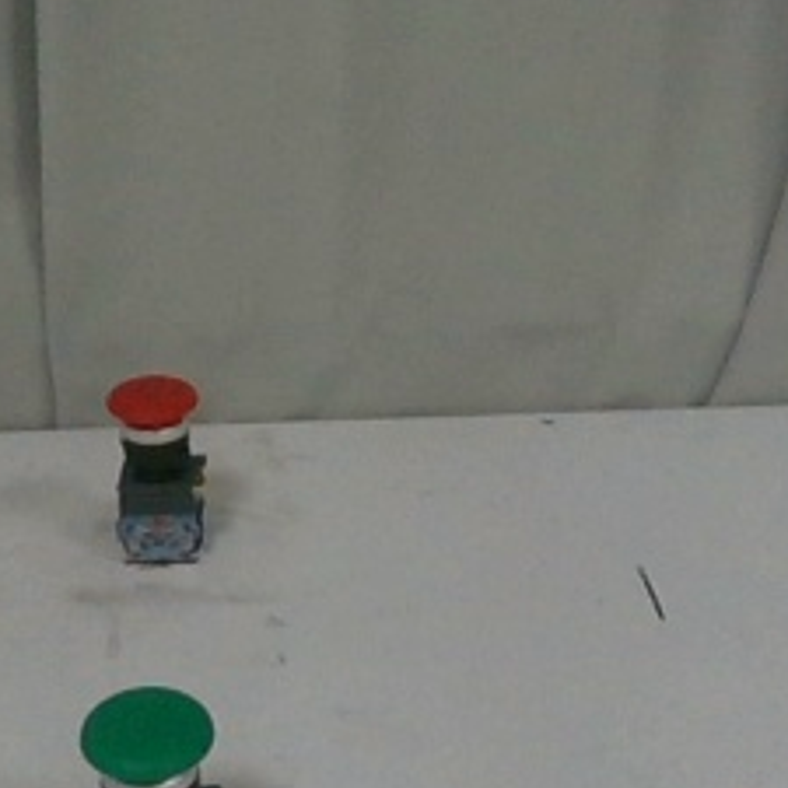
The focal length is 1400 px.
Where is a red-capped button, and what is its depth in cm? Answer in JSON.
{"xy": [155, 401], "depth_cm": 57.7}
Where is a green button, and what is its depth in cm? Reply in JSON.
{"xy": [148, 737], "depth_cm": 39.4}
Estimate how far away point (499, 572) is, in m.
0.595
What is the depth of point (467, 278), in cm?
66.4
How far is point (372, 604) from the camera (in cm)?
58.0
